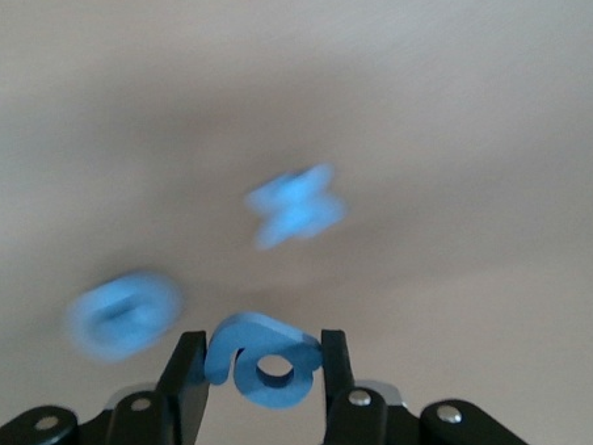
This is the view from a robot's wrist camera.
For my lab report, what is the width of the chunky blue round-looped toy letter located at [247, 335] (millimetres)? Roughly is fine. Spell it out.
Thirty-two millimetres.

